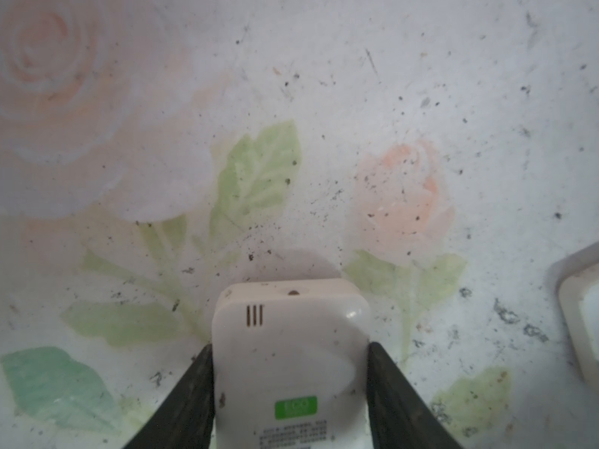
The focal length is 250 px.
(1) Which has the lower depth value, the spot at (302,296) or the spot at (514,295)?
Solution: spot at (302,296)
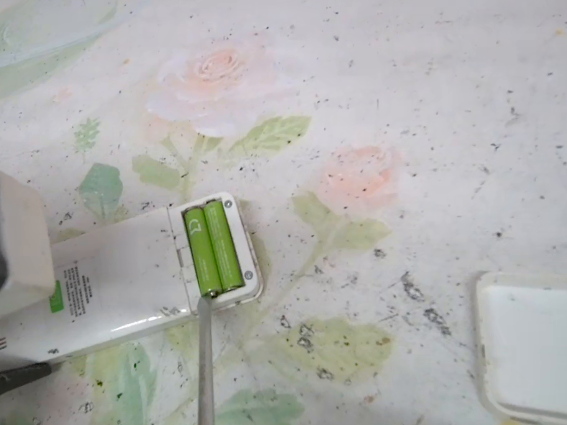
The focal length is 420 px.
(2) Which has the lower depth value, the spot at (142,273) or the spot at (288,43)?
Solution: spot at (142,273)
